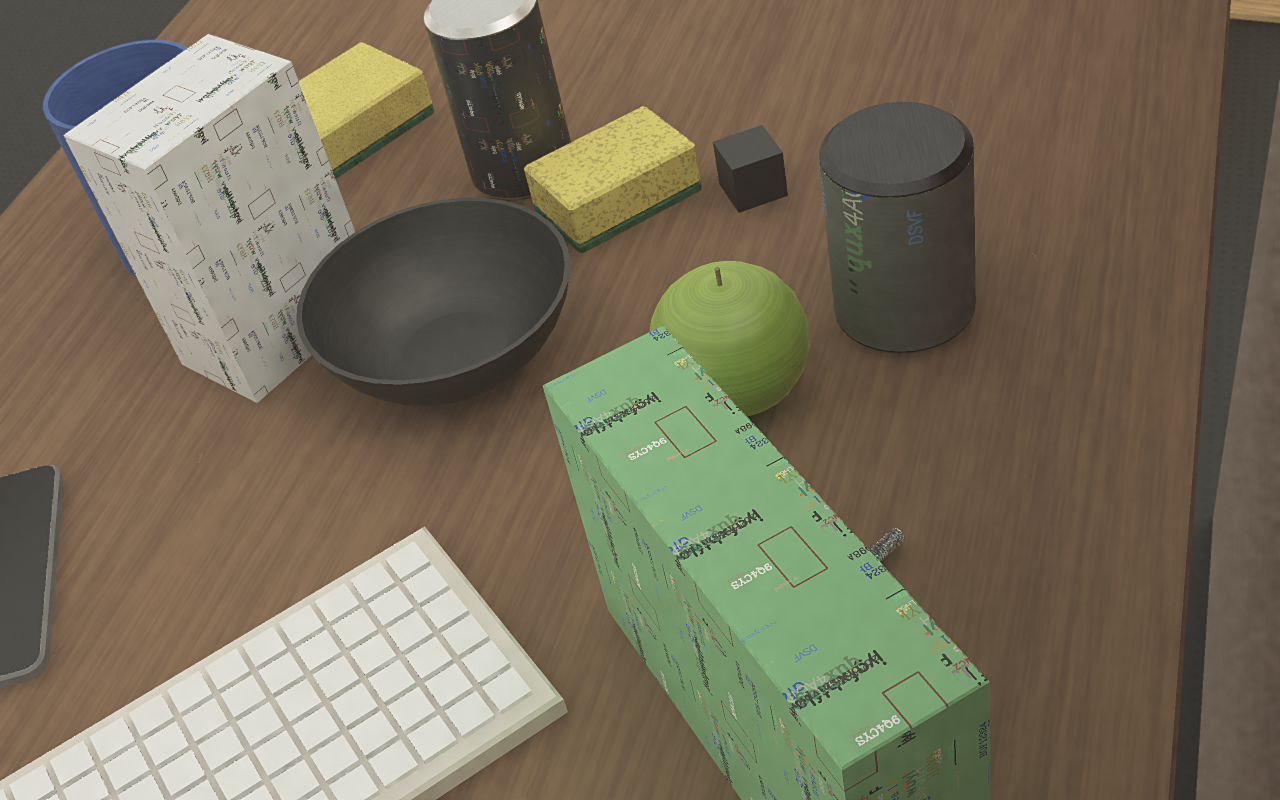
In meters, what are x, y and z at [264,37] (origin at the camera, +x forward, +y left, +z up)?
(1.136, 0.278, 0.268)

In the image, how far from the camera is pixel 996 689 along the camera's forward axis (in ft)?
2.117

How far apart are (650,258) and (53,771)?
415 mm

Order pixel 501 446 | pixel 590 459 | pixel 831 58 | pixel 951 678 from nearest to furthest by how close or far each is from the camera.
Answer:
pixel 951 678 < pixel 590 459 < pixel 501 446 < pixel 831 58

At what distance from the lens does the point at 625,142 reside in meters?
0.907

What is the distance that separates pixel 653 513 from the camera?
0.547 m

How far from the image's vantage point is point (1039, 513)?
2.319 ft

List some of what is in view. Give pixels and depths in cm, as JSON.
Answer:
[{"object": "bowl", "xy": [436, 300], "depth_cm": 87.6}]

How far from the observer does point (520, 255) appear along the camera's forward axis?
862 millimetres

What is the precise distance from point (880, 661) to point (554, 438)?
0.334m

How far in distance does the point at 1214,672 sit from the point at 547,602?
1000 mm

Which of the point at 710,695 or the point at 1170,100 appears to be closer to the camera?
the point at 710,695

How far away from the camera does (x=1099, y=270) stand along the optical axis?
0.814 metres

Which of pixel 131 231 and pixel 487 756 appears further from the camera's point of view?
pixel 131 231

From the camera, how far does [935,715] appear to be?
18.59 inches

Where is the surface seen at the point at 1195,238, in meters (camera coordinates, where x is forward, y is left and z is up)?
(0.820, -0.297, 0.086)

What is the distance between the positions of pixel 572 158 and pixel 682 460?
383 mm

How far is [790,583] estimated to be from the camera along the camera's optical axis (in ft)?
1.690
